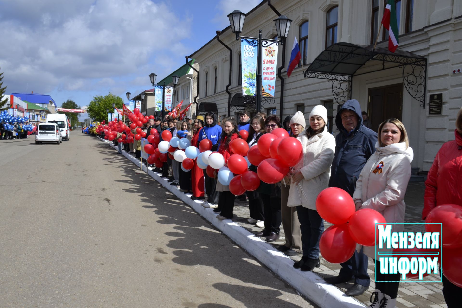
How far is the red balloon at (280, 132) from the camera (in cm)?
507.8
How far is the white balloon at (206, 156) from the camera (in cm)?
674.6
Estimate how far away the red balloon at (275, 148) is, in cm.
437.5
